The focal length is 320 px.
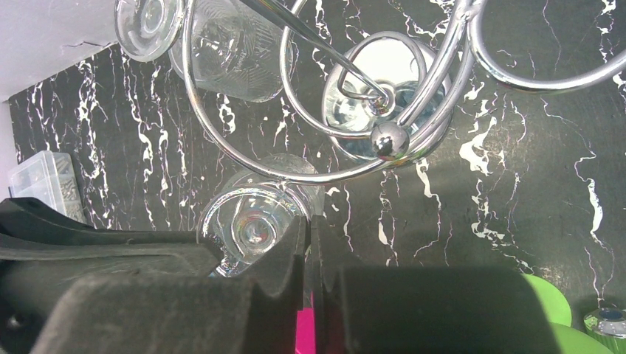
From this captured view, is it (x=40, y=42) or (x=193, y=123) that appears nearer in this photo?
(x=193, y=123)

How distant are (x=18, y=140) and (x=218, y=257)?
31.03 inches

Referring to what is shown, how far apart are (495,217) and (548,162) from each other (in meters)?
0.070

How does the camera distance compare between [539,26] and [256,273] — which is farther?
[539,26]

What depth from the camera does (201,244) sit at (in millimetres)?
157

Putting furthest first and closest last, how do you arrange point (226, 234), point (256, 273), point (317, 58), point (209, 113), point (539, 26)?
point (209, 113), point (317, 58), point (539, 26), point (226, 234), point (256, 273)

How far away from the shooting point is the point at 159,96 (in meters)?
0.502

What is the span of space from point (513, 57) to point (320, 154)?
0.223 meters

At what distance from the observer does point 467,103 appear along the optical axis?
0.327 m

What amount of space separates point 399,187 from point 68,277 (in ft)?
0.992

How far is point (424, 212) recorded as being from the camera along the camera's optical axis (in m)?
0.349

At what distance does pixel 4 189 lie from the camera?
0.699 m

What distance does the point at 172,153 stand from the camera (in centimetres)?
49.6

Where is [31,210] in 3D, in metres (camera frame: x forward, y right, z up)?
(0.170, -0.152, -0.016)

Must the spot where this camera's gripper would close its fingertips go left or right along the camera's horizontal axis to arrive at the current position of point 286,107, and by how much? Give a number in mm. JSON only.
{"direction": "left", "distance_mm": 28}

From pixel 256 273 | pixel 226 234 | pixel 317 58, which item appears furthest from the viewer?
pixel 317 58

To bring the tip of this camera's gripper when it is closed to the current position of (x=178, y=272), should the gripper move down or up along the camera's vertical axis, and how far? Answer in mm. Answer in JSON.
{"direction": "down", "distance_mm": 25}

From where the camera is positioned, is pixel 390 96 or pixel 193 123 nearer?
pixel 390 96

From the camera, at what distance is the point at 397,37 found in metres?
0.336

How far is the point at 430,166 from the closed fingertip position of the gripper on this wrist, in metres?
0.240

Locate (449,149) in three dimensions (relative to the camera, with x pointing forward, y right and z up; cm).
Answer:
(33.7, 14.3, 3.3)

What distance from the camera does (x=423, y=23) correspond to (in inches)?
13.45

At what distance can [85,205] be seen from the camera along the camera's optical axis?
0.591m

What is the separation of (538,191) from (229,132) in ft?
1.227

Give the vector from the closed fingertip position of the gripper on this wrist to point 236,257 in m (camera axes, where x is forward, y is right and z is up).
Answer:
(0.008, -0.030, -0.020)

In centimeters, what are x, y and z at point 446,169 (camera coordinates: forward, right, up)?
(33.8, 14.1, 1.1)

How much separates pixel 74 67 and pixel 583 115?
2.513 feet
